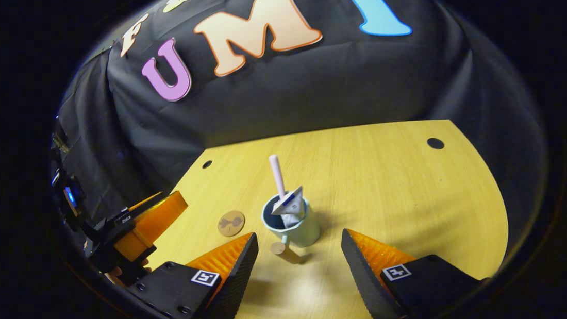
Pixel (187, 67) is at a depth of 44.6 cm.
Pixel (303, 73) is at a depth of 43.2 cm.
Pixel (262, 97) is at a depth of 51.7 cm.
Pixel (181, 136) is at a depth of 72.1 cm.
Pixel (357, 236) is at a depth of 11.4 cm.
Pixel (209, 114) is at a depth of 60.8 cm.
